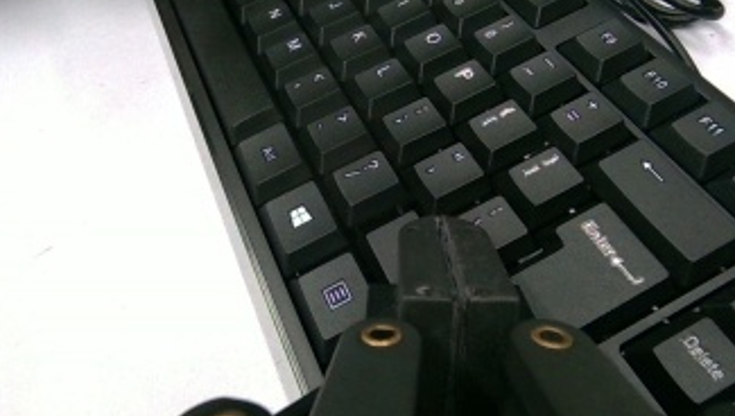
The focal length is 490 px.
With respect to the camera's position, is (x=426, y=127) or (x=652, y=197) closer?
(x=652, y=197)

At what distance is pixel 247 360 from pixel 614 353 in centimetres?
8.6

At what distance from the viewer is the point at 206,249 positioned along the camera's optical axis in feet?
0.48

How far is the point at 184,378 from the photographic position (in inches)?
4.98

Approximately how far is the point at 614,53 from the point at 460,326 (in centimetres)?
10.3

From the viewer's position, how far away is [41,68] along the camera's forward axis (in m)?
0.21

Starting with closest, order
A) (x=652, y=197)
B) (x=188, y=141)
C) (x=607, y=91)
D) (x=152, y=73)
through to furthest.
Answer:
(x=652, y=197), (x=607, y=91), (x=188, y=141), (x=152, y=73)

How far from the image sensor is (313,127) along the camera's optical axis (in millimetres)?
140

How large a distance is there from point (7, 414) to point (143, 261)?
0.166ft

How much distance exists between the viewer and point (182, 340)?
13.2cm

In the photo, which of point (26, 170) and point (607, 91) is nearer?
point (607, 91)

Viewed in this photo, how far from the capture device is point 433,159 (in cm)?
12.7

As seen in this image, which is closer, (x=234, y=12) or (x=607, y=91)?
(x=607, y=91)

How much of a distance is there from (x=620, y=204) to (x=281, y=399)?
9.3 cm

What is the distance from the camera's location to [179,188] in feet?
0.53

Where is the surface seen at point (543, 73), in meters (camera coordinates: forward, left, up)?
(0.134, -0.049, 0.037)

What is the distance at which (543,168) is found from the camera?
0.12 metres

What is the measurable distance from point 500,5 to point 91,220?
14.7 cm

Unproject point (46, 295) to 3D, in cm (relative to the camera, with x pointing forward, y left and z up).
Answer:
(14.9, 9.5, -2.6)

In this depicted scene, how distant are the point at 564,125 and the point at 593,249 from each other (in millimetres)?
35

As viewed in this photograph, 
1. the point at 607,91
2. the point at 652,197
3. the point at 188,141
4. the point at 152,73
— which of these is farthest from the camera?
the point at 152,73

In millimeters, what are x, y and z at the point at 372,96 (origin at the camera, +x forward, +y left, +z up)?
(141, -2, 32)

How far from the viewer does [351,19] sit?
16.2cm
